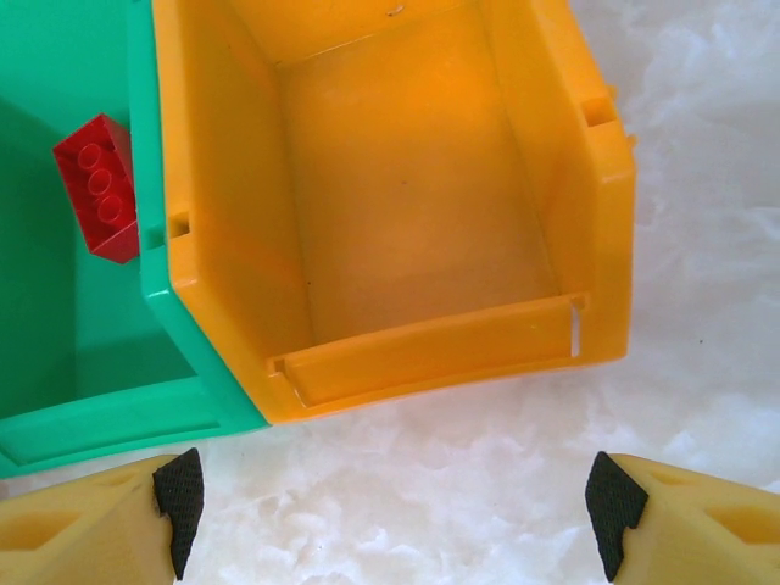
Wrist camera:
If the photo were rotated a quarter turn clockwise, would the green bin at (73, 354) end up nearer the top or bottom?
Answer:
Top
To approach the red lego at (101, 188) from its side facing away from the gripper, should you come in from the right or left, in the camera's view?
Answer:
Left
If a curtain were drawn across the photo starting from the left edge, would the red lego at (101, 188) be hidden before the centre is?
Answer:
Yes
